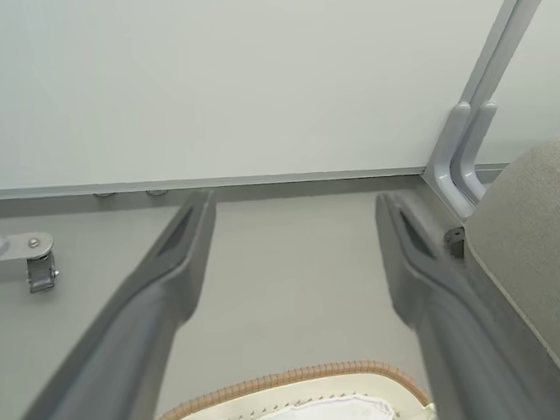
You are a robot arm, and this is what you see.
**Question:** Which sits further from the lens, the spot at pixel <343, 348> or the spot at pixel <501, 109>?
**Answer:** The spot at pixel <501, 109>.

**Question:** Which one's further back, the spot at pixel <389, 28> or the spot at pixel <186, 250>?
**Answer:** The spot at pixel <389, 28>.

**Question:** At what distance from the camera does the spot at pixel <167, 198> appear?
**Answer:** ~79.4 centimetres.

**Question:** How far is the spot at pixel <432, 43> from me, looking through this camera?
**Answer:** ~67.5 centimetres.

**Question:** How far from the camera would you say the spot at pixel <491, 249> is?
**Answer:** ~59.8 centimetres.

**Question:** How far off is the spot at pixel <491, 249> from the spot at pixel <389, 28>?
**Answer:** ~38.2 centimetres.

